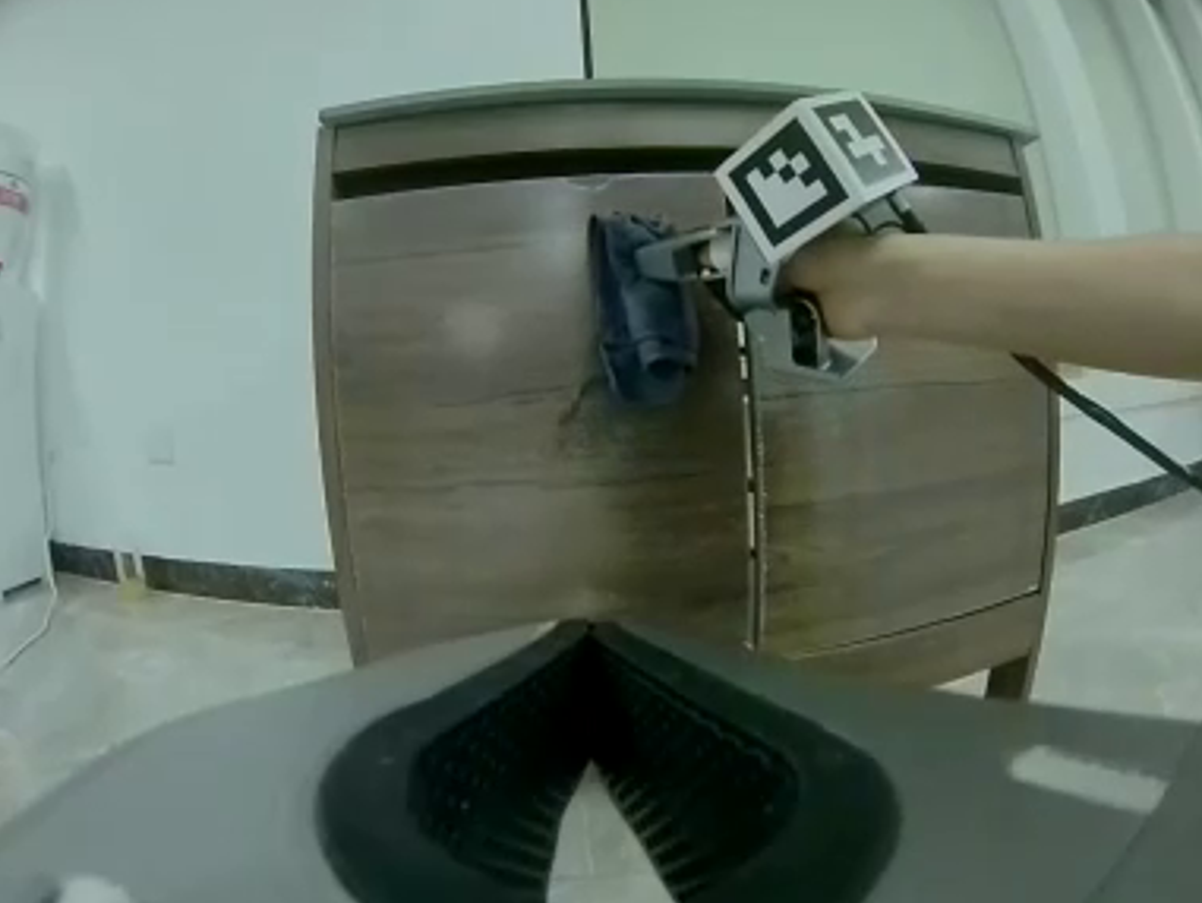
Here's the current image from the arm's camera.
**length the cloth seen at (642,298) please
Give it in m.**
0.150 m.

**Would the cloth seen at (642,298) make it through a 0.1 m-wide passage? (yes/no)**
Yes.

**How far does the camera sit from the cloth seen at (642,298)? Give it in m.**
0.369 m.

